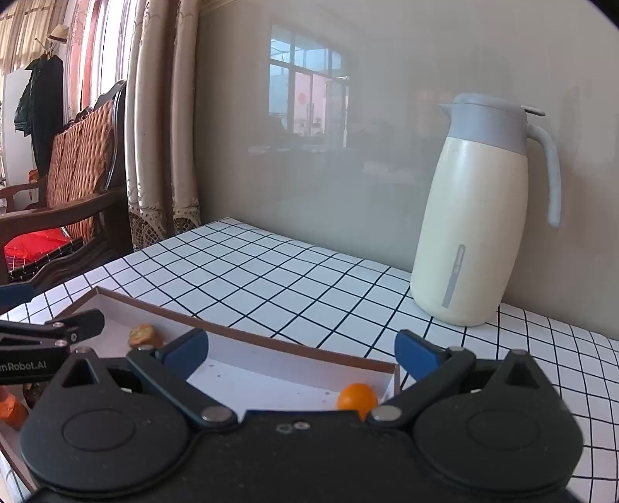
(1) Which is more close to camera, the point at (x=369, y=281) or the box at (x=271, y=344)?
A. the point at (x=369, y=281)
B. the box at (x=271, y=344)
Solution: B. the box at (x=271, y=344)
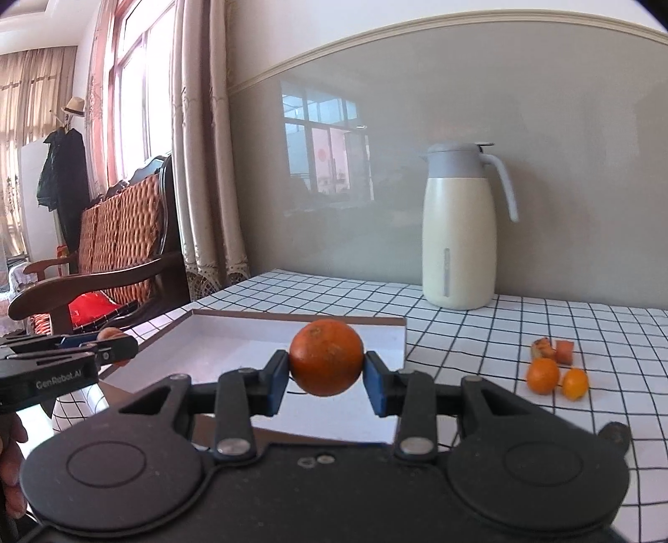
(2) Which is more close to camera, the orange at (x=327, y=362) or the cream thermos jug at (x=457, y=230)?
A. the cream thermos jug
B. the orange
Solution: B. the orange
